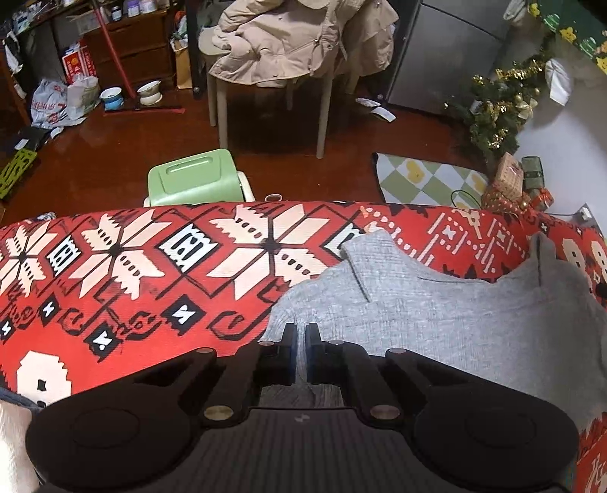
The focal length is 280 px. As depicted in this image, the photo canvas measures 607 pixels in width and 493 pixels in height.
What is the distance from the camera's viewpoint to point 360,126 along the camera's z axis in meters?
1.156

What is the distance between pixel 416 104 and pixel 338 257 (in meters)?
1.478

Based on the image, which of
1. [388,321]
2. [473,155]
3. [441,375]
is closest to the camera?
[441,375]

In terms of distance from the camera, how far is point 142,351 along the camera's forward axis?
166 millimetres

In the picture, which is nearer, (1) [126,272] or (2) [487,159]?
(1) [126,272]

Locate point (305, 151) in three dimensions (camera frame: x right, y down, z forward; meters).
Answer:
(0.011, -0.437, 1.027)

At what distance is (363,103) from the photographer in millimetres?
1257

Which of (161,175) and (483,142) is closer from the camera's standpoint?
(161,175)

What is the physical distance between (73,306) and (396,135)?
4.355ft

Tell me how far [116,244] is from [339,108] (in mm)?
1296

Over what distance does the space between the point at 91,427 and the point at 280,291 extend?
6.36 inches

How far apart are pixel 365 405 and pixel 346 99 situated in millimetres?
1506

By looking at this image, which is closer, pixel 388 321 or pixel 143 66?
pixel 388 321

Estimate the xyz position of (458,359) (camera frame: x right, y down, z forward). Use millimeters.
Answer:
(110, 67, 171)

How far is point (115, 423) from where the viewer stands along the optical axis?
48 mm

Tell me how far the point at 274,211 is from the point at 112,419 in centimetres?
19.9

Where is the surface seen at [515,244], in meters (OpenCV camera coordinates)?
(0.242, -0.023, 0.257)

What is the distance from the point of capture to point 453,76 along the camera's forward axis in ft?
3.507

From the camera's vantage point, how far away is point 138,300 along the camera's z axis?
0.596 feet

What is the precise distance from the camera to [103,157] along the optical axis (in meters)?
0.966

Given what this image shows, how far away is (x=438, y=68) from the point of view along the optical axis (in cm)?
104.3

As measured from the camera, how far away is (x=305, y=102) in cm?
121.2

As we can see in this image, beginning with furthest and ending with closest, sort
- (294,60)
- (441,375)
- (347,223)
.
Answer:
(294,60) > (347,223) > (441,375)
